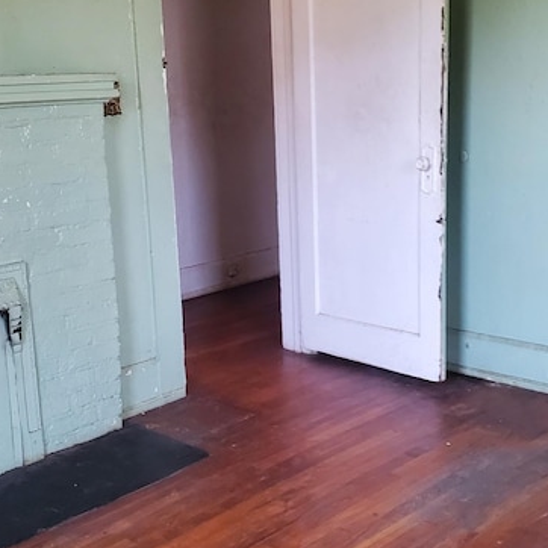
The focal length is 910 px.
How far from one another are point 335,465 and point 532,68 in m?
1.83

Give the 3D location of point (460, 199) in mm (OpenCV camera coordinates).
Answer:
(849, -340, 4089)

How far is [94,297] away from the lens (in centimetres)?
350

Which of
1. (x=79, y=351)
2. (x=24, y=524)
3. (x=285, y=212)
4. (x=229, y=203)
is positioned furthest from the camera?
(x=229, y=203)

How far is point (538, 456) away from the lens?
3.28m

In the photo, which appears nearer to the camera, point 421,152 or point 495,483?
point 495,483

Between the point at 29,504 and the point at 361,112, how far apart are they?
2150 mm

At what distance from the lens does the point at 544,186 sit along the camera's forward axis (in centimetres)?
379

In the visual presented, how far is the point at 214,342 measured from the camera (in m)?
4.79

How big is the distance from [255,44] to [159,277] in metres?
2.66

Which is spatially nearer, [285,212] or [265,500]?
[265,500]

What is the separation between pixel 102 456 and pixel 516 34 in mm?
2390

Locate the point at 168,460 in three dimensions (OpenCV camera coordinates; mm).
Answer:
(-390, 694, 3372)

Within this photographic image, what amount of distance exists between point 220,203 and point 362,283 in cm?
196

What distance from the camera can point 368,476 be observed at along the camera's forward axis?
3167 millimetres

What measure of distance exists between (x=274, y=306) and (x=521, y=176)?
204 centimetres

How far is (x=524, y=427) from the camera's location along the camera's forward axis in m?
3.54

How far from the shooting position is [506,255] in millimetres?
3970

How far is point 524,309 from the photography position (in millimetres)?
3943

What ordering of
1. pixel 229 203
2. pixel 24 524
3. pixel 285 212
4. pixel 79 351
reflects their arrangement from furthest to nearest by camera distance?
pixel 229 203, pixel 285 212, pixel 79 351, pixel 24 524

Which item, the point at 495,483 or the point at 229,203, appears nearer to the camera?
the point at 495,483

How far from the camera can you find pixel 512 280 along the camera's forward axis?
3.97 metres

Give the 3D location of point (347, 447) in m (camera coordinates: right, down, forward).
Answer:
(0.28, 0.66, 3.42)
